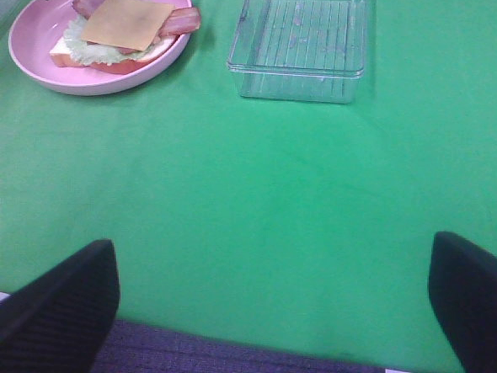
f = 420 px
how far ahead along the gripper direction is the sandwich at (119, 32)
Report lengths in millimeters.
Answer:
The sandwich at (119, 32) is 356 millimeters ahead.
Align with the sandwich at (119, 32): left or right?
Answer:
Left, judging by the image.
